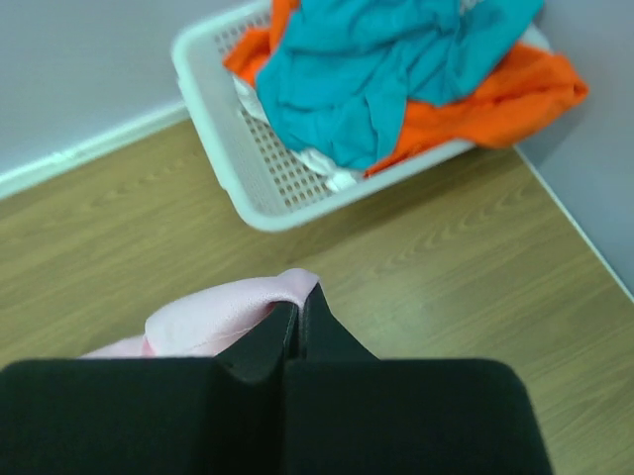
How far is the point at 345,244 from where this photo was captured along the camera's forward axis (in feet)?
1.445

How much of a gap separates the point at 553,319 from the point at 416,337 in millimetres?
144

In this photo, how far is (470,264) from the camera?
1.396ft

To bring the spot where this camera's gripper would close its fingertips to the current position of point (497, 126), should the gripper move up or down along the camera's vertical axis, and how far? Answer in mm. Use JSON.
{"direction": "up", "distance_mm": 126}

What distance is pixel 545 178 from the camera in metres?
0.475

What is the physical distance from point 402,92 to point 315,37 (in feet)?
0.367

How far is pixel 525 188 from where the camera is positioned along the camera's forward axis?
45.1cm

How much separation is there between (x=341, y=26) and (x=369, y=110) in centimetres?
9.1

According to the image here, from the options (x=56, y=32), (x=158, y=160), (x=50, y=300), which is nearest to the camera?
(x=56, y=32)

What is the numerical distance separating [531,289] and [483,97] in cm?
21.3

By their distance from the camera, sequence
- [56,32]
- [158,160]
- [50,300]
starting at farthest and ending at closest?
[158,160] > [50,300] > [56,32]

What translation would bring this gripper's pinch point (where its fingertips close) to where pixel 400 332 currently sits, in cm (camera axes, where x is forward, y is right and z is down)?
(25.6, 9.1, 7.8)

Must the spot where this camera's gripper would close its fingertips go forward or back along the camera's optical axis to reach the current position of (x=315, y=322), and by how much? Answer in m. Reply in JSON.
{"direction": "back", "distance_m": 0.047}

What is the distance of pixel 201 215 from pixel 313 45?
22.9cm

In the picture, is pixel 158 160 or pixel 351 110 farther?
pixel 158 160

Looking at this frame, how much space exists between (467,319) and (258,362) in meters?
0.374

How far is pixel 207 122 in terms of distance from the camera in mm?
377

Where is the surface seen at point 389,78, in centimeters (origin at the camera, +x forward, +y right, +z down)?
(43.0, 7.8, -17.9)

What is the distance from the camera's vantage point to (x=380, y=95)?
427 millimetres

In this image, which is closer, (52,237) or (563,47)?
(563,47)

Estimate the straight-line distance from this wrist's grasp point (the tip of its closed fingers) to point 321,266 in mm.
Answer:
285

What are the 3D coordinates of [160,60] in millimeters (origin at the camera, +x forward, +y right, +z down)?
(457, -188, -212)

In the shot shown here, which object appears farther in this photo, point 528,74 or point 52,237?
point 52,237

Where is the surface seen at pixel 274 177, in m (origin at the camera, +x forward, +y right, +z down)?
(0.465, -0.054, -0.074)

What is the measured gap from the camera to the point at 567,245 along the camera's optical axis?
426 mm

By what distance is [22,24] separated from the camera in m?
0.360

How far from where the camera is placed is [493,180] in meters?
0.456
